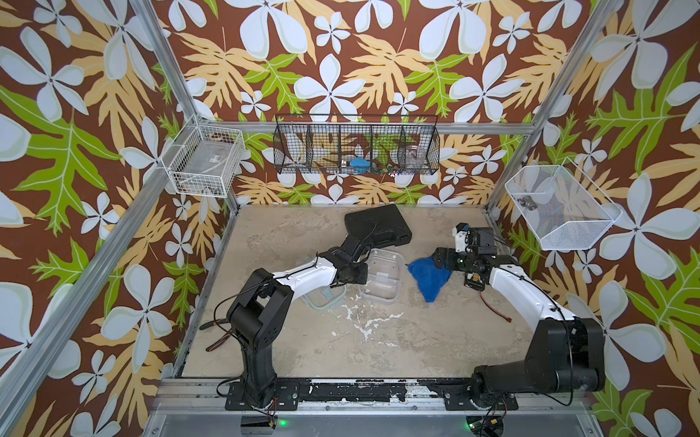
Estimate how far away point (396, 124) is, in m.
0.929
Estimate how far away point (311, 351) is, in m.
0.842
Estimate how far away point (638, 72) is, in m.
0.622
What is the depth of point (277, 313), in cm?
48.3
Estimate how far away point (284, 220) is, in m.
1.185
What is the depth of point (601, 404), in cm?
70.4
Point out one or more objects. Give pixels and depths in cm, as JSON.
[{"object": "black plastic tool case", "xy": [385, 225], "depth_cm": 109.0}, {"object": "white wire basket", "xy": [205, 160], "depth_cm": 86.6}, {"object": "blue item in basket", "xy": [361, 165], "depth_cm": 95.8}, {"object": "white mesh basket", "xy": [564, 209], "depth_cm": 82.9}, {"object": "black base mounting rail", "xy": [281, 393], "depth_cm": 75.6}]
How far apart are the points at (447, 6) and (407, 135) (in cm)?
35.9
